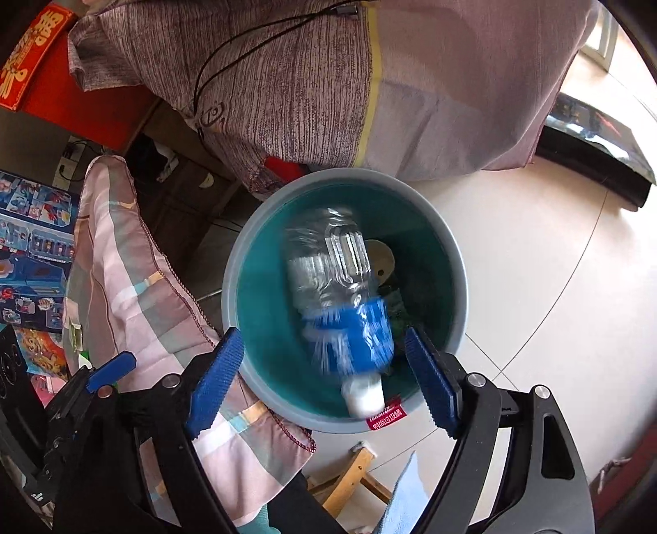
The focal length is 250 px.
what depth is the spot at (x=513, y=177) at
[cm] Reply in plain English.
From the look of it, the spot at (x=513, y=177) is 51.3 cm from the camera.

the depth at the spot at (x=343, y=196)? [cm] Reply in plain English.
The depth of the spot at (x=343, y=196) is 24.4 cm.

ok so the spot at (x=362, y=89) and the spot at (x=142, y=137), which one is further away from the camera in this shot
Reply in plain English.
Looking at the spot at (x=362, y=89) and the spot at (x=142, y=137), the one further back is the spot at (x=142, y=137).

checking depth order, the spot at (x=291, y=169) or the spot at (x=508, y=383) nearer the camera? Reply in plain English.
Weighing the spot at (x=291, y=169) against the spot at (x=508, y=383) for camera distance, the nearer is the spot at (x=291, y=169).

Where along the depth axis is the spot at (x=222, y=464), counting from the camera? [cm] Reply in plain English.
From the look of it, the spot at (x=222, y=464) is 15.9 cm from the camera.

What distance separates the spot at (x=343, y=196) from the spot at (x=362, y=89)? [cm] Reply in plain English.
The real-world distance between the spot at (x=343, y=196) and the spot at (x=362, y=89) is approximately 11.6 cm.

